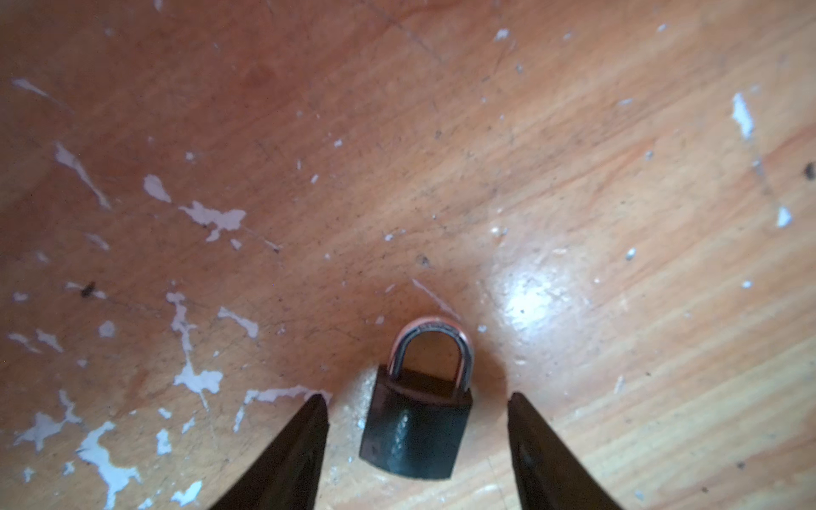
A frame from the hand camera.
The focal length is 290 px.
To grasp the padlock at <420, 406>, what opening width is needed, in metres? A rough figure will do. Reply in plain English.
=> Side to side, the width of the padlock at <420, 406> is about 0.03 metres.
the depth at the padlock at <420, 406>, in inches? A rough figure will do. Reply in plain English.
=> The range from the camera to the padlock at <420, 406> is 3 inches.
